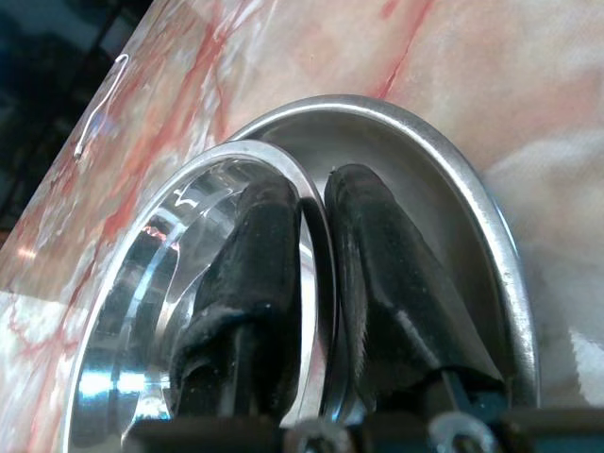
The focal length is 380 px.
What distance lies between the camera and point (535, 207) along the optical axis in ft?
0.38

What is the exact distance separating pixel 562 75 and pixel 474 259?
75mm

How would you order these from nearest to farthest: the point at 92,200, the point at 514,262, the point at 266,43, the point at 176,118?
the point at 514,262 < the point at 266,43 < the point at 176,118 < the point at 92,200

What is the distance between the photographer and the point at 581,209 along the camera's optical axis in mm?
107

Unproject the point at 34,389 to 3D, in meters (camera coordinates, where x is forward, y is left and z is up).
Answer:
(0.325, 0.226, -0.143)

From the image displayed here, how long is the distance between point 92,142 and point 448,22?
22.25 inches

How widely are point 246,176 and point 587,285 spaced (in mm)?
118

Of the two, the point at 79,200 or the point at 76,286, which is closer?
the point at 76,286

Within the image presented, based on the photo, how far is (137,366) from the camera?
0.597 feet

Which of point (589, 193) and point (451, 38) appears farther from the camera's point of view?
point (451, 38)

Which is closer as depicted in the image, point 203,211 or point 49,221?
point 203,211

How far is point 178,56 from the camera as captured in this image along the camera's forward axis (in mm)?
447

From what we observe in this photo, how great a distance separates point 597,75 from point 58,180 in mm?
734

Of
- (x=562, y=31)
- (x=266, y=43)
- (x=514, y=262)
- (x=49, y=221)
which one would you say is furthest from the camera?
(x=49, y=221)

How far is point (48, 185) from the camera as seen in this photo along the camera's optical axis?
69.6cm

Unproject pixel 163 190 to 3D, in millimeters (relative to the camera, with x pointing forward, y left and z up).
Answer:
(178, 63, 14)

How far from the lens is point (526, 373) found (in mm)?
84

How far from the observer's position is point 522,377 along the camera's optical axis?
0.275ft

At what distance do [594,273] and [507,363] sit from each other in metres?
0.04

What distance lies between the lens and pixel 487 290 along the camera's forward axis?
97 mm

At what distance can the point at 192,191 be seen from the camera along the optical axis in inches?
6.92

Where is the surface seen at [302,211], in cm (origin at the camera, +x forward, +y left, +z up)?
(10.2, -0.1, 0.2)

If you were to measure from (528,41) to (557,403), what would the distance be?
12.3 centimetres
